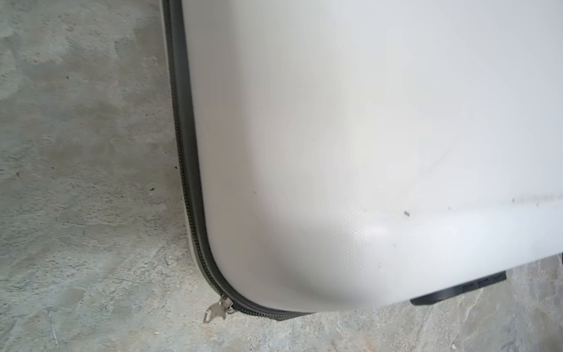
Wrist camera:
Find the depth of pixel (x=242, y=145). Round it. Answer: Roughly 10 centimeters.
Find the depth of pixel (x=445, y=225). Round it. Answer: Roughly 10 centimeters.
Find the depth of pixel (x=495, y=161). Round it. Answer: Roughly 12 centimeters.
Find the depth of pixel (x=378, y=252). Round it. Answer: Roughly 9 centimeters.
